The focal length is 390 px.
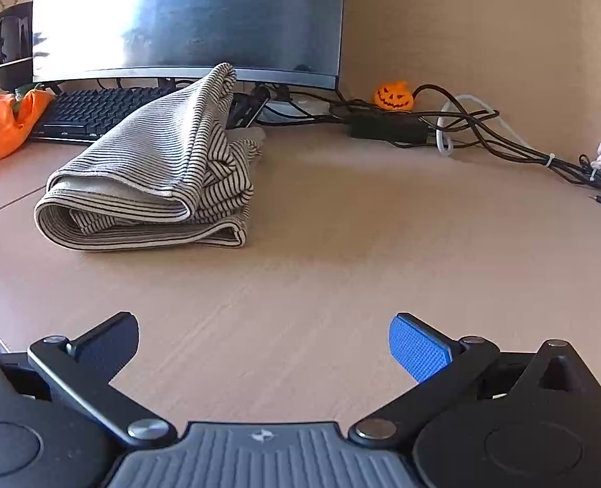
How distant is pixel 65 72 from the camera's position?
0.580 meters

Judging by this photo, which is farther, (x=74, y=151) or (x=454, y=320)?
(x=74, y=151)

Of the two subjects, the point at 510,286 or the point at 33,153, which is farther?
the point at 33,153

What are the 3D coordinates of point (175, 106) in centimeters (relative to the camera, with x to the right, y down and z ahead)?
(-11.8, -13.2, 34.1)

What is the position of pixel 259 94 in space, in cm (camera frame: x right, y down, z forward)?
(-5.6, -21.4, 52.6)

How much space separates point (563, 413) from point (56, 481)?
0.085 meters

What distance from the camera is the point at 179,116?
326mm

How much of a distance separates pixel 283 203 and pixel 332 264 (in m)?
0.098

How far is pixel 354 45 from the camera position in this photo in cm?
52.8

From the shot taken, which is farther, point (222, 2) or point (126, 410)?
point (222, 2)

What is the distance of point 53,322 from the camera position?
0.675 feet

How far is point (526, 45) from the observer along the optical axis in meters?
0.410

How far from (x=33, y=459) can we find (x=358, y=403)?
0.522ft

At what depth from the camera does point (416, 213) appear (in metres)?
0.340

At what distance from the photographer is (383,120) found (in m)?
0.501

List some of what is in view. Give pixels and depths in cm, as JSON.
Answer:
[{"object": "striped garment", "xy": [150, 180], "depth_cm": 25.8}, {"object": "keyboard", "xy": [88, 115], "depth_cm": 50.1}]

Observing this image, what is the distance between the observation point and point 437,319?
22.8 centimetres

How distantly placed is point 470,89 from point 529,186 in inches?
6.60
